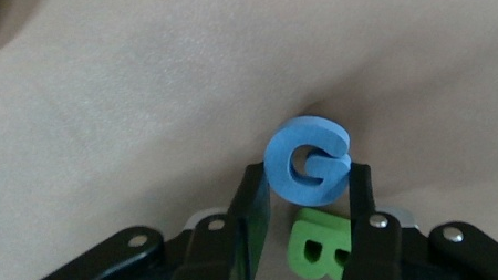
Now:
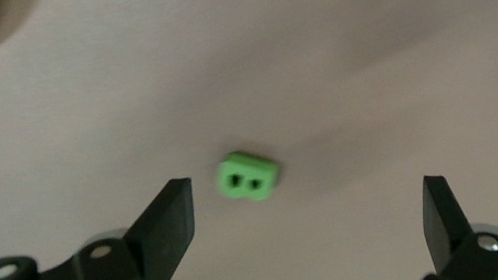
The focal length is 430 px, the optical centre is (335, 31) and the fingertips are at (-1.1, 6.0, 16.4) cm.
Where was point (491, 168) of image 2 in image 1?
out of view
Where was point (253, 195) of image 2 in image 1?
[336, 272]
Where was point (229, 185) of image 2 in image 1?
[307, 259]
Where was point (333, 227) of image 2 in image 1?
out of view
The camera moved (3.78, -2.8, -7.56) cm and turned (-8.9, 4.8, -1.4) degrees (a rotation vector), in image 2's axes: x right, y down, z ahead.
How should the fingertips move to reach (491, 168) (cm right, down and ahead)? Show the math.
Same point in image 1: out of view, so can't triangulate
Estimated depth ~ 24.7 cm
Right of the camera = (x - centre x) * depth / focal length = (491 - 335) * 24.7 / 430 = 9.0 cm
Down from the camera = (y - centre y) * depth / focal length = (168 - 31) * 24.7 / 430 = 7.9 cm
Offset = (right, down, depth) - fingertips = (9.0, 7.9, 24.7) - (-1.1, 6.0, 16.4) = (10.1, 1.9, 8.3) cm
Between the fingers? no
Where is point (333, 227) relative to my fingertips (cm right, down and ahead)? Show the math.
Same point in image 1: out of view, so can't triangulate
Estimated depth ~ 26.5 cm
Right of the camera = (x - centre x) * depth / focal length = (333 - 335) * 26.5 / 430 = -0.1 cm
Down from the camera = (y - centre y) * depth / focal length = (227 - 31) * 26.5 / 430 = 12.1 cm
Offset = (right, down, depth) - fingertips = (-0.1, 12.1, 26.5) - (-1.1, 6.0, 16.4) = (1.0, 6.1, 10.1) cm
Between the fingers? no
